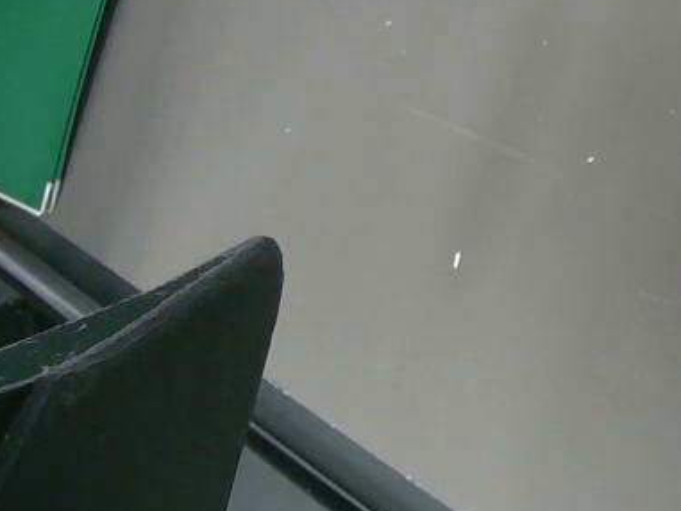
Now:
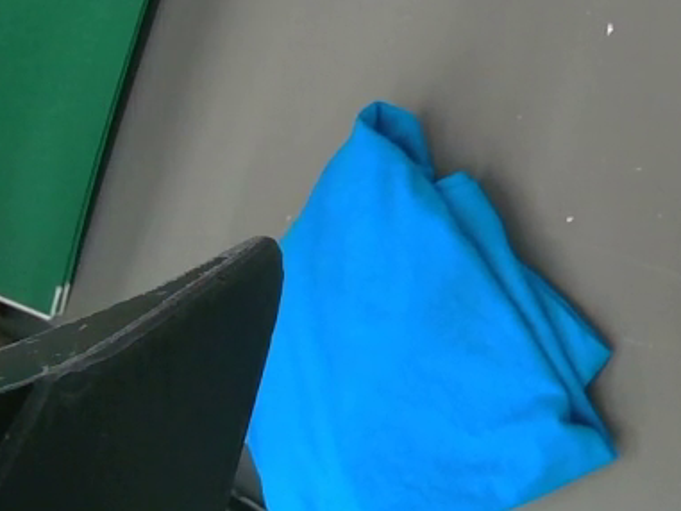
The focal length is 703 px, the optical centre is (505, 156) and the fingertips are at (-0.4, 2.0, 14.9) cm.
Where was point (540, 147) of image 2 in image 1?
[563, 80]
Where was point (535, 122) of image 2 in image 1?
[560, 51]
